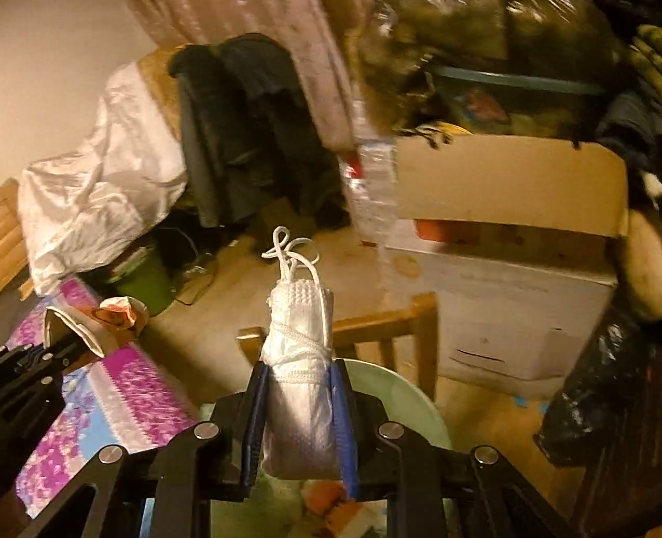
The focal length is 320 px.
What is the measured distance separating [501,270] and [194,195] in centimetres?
107.2

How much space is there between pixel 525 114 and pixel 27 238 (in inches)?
73.51

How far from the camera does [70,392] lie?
15.55 inches

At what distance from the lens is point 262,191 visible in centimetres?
120.7

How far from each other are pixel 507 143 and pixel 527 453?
2.325 feet

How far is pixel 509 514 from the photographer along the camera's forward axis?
0.151 feet

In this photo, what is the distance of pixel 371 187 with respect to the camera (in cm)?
92.5

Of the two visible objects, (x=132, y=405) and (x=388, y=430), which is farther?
(x=132, y=405)

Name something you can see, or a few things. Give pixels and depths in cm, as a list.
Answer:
- white rolled mask (300,350): 11.1 cm

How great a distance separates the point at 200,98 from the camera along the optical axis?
36.46 inches

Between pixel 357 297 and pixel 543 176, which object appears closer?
pixel 543 176

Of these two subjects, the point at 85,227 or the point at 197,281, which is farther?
the point at 197,281

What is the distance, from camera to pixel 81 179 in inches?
45.68

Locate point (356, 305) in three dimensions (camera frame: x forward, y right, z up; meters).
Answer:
(1.171, 0.093, -0.134)

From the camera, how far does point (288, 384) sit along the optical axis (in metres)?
0.104

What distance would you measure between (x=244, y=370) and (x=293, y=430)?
1024mm

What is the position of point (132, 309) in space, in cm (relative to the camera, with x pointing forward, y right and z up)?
(19.1, -13.8, -2.7)

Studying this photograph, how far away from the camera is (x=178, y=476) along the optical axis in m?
0.054
